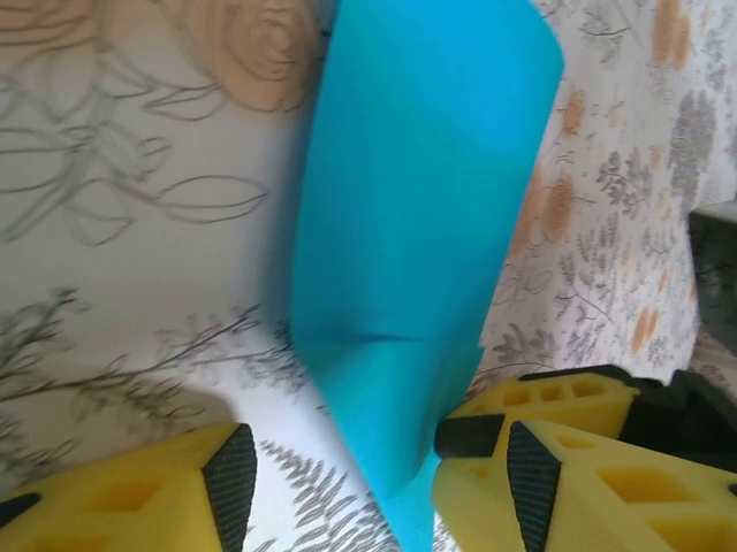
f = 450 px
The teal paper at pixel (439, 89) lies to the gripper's right.
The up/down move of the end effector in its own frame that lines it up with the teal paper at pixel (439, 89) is 65 millimeters up.
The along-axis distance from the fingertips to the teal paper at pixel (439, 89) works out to 51 millimeters.
